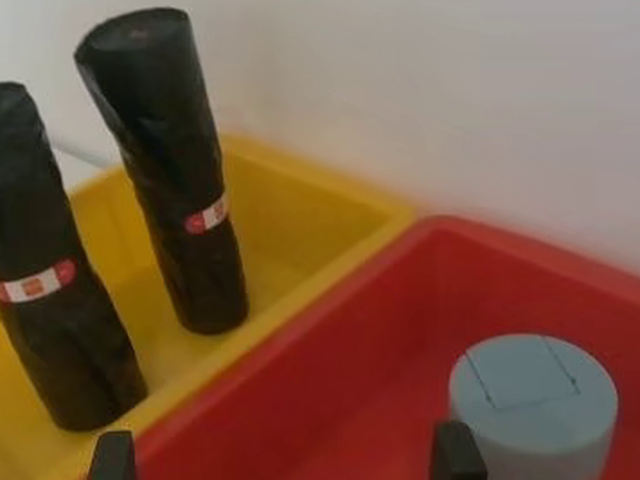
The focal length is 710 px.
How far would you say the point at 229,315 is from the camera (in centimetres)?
36.6

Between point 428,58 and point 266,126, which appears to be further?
point 266,126

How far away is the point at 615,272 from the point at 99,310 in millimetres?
209

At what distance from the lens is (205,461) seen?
0.25 m

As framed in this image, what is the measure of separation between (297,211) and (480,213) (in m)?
0.10

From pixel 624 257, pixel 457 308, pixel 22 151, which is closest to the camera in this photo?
pixel 22 151

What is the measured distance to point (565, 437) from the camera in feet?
0.67

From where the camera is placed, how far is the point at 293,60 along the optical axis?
0.36m

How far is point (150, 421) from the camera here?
0.24 metres

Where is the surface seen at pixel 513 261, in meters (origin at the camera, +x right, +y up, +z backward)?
(0.077, -0.009, -0.291)

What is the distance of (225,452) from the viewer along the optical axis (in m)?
0.26

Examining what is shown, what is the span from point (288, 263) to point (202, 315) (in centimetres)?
5.9

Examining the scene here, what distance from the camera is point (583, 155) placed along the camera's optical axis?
277 millimetres

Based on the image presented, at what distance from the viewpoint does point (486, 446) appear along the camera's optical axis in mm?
208

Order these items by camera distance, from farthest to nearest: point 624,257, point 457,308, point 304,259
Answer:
point 304,259 > point 457,308 > point 624,257

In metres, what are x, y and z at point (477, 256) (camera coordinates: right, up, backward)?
(0.065, -0.007, -0.303)

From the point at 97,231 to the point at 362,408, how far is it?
183 mm

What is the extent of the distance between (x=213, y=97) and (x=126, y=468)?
0.29 m

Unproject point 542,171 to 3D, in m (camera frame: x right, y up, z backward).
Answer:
(0.088, 0.027, -0.293)

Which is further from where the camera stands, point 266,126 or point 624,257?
point 266,126

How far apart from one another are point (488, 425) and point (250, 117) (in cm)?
24.1

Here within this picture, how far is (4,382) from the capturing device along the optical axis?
35.2 cm

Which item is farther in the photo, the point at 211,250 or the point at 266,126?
the point at 266,126
